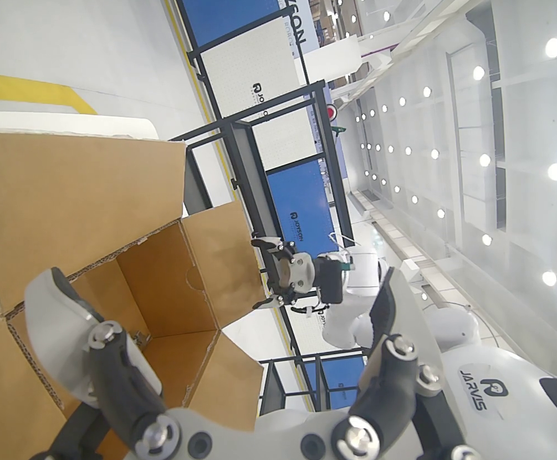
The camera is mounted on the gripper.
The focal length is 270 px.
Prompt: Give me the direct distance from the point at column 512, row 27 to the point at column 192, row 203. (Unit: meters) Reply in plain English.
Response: Approximately 4.72 m.

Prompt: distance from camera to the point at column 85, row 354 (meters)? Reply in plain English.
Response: Around 0.07 m.

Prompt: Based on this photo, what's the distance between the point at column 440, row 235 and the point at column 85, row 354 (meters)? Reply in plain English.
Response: Roughly 6.60 m.

